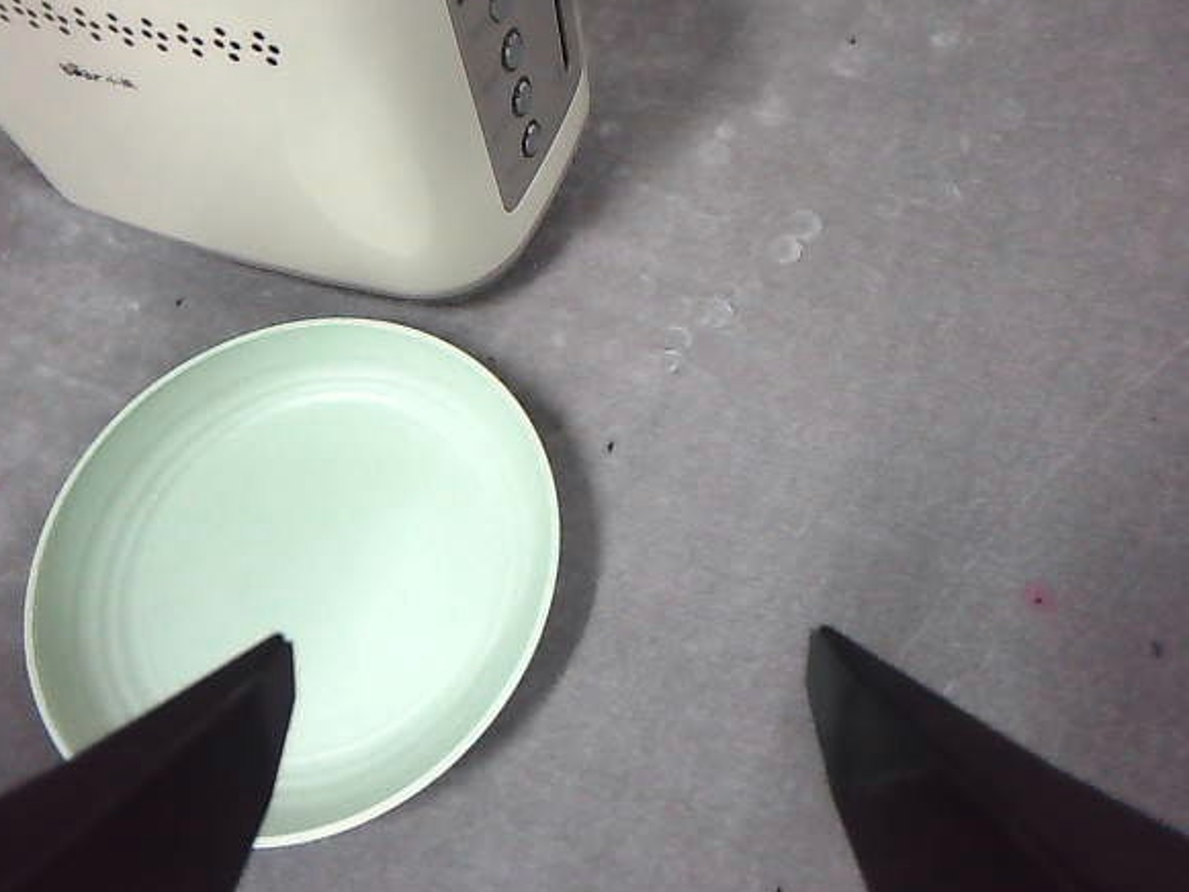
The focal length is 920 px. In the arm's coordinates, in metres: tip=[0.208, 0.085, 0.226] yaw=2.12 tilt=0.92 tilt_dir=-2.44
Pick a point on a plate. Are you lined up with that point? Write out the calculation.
Plate: pixel (291, 567)
Going straight down, the gripper lands at: (670, 856)
Gap right in the picture ≈ -0.138 m
Gap up in the picture ≈ 0.103 m
Picture right, in the arm's axes = (cos(yaw), sin(yaw)) = (cos(2.12), sin(2.12)) = (-0.522, 0.853)
Picture up, in the arm's axes = (-sin(yaw), cos(yaw)) = (-0.853, -0.522)
Move = gap right · picture right + gap up · picture up = -0.138 · (-0.522, 0.853) + 0.103 · (-0.853, -0.522) = (-0.016, -0.171) m
Goal = tip + move = (0.208, 0.085) + (-0.016, -0.171) = (0.192, -0.086) m
Distance to move = √((-0.016)² + (-0.171)²) = 0.172 m
Lined up (within 0.02 m)? 0.172 ≥ 0.02, so no
